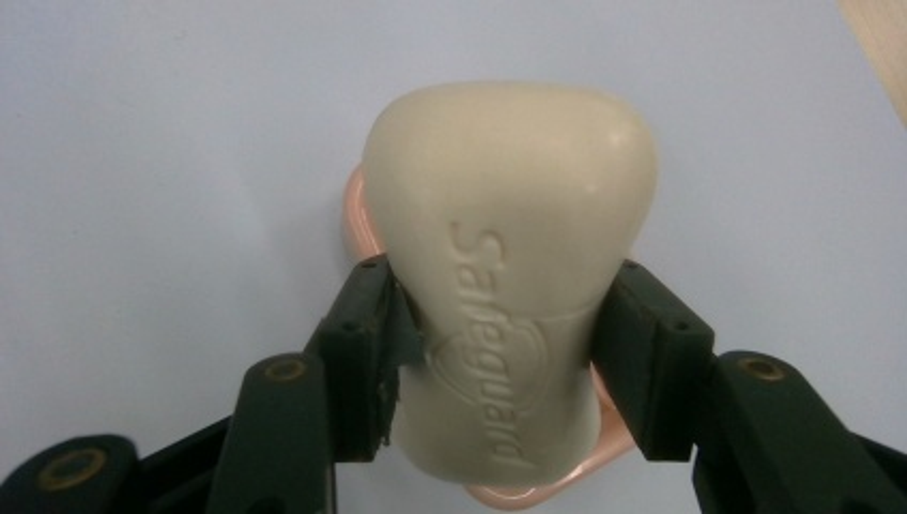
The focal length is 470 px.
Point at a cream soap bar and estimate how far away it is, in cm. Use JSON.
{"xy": [508, 165], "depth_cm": 7.1}
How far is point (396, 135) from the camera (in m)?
0.08
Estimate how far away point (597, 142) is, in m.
0.07
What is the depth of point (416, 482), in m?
0.17
